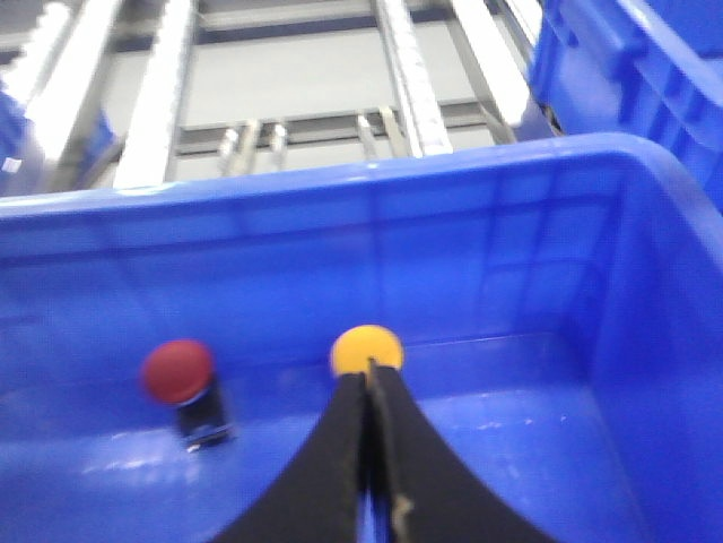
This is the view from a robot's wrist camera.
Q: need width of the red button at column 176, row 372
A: 39 mm.
